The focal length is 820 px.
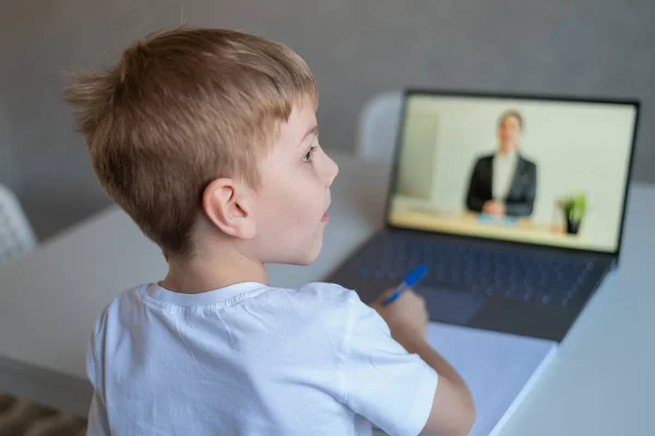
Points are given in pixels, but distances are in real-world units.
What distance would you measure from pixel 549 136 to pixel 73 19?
2.21 m

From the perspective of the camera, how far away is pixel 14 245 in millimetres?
1550

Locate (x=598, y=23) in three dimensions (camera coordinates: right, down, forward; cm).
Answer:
(77, -55, 234)

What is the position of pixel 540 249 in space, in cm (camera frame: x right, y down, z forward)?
(33, 5, 128)

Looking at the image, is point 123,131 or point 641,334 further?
point 641,334

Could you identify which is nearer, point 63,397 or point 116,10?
point 63,397

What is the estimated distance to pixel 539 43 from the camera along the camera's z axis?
2432 millimetres

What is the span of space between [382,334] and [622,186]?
65cm

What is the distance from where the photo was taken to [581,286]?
1146 mm

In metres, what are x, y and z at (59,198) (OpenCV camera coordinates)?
(-1.06, -0.08, 3.25)

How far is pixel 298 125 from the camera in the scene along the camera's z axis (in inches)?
29.9

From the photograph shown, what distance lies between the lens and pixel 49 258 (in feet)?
4.35

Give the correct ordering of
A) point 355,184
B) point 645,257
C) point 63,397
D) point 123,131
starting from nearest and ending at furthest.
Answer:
1. point 123,131
2. point 63,397
3. point 645,257
4. point 355,184

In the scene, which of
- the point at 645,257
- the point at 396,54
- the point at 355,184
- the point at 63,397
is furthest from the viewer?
the point at 396,54

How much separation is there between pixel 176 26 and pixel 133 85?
114 mm

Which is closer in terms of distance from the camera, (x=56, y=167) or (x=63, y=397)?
(x=63, y=397)

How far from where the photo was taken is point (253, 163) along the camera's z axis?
0.73m

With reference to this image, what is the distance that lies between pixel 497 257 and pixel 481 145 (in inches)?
7.8

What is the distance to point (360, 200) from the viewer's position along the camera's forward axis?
4.96 ft

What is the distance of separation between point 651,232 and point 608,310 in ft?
1.06

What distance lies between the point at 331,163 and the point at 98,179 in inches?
9.2

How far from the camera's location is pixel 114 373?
80cm

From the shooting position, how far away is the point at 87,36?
301 cm
